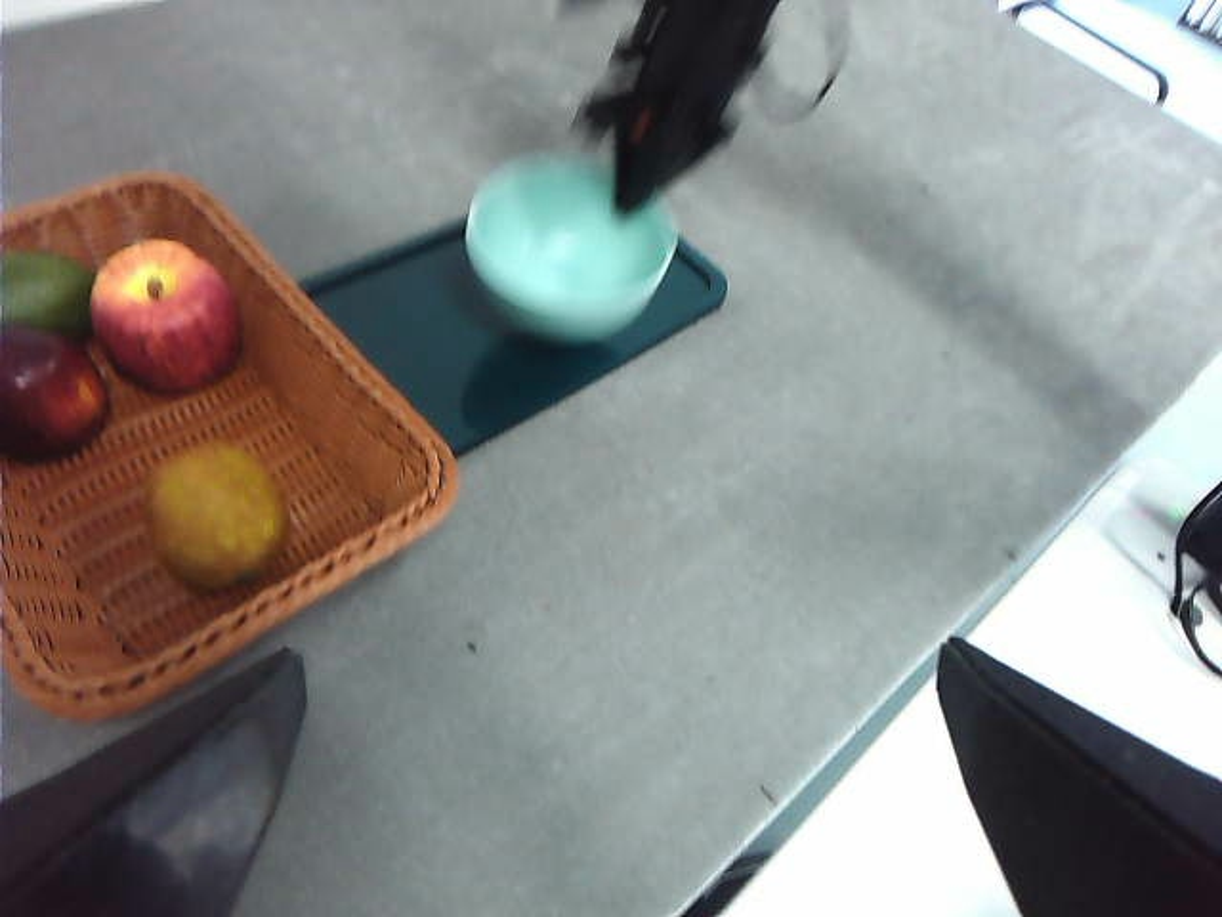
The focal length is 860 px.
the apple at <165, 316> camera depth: 43 centimetres
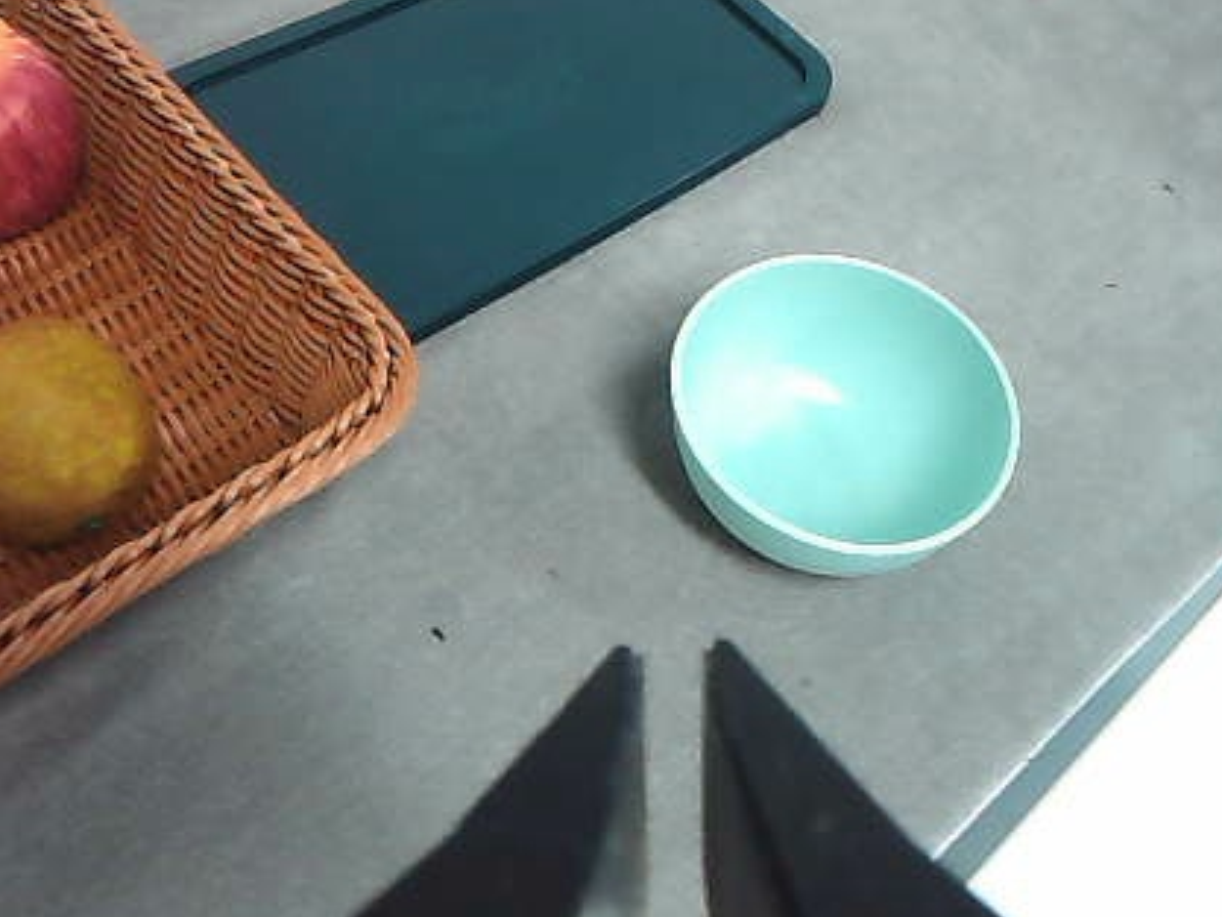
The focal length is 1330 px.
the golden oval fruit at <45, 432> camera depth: 39 centimetres
